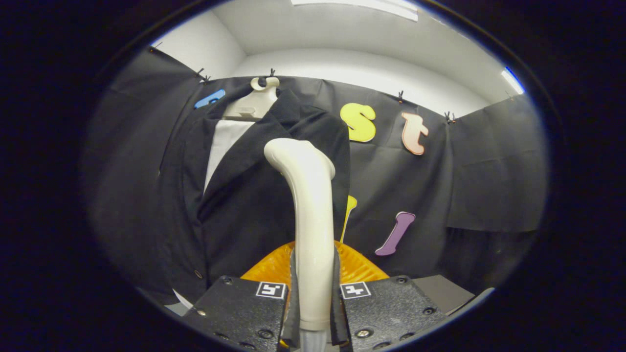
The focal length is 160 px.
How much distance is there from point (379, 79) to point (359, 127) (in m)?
0.69

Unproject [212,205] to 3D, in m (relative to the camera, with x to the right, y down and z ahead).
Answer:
(-0.164, 0.041, 0.210)

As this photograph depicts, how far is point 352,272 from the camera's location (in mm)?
87

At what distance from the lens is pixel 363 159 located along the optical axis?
0.69 meters

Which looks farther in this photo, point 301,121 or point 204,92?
point 204,92

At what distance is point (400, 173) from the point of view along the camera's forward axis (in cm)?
68.9

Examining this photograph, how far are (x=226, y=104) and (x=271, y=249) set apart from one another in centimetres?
33.6

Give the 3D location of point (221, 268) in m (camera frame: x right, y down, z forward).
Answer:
(-0.153, 0.158, 0.186)

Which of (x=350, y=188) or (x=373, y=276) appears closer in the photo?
(x=373, y=276)

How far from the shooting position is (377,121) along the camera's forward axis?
2.374ft

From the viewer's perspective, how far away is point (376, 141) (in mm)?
710

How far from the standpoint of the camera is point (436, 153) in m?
0.71

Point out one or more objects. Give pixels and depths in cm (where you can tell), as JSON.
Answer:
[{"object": "black jacket", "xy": [234, 209], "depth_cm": 21.3}, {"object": "garment steamer", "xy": [310, 215], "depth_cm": 11.8}, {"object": "pale hanger", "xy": [254, 102]}]

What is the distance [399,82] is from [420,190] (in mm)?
981

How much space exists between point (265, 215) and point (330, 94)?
0.81m

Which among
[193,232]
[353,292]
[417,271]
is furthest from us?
[417,271]

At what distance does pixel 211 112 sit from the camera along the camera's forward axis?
246 mm

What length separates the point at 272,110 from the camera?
0.24 meters
